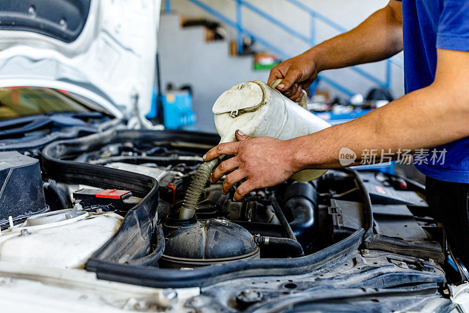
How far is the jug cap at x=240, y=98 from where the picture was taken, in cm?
I'd say 95.6 centimetres.
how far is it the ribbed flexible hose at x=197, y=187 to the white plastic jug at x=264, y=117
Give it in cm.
17.5 centimetres
